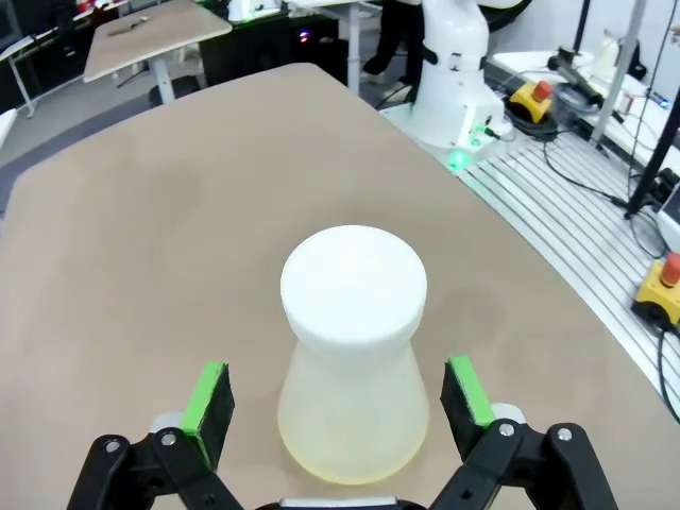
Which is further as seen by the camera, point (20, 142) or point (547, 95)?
point (20, 142)

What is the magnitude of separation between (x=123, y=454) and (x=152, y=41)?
1.618 metres

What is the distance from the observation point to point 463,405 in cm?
11.2

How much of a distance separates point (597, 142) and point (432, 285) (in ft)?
2.266

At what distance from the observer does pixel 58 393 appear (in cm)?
26.9

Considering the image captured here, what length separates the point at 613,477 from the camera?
8.28 inches

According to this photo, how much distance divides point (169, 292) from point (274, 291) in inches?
4.06

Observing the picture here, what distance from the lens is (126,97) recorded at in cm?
244.0

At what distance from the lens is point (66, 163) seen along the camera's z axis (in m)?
0.501

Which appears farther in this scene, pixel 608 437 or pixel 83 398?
pixel 83 398

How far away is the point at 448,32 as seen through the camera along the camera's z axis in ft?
1.721

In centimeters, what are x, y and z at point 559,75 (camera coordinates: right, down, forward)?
(56.9, -47.9, 79.2)

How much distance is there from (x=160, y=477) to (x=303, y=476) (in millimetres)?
173

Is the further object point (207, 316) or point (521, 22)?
point (521, 22)

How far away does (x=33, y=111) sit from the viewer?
99.42 inches

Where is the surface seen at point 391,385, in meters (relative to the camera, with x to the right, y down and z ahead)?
(0.022, 0.051, 0.152)

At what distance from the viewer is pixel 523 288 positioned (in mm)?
329

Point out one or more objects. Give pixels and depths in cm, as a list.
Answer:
- flask (353, 340): 11.7 cm
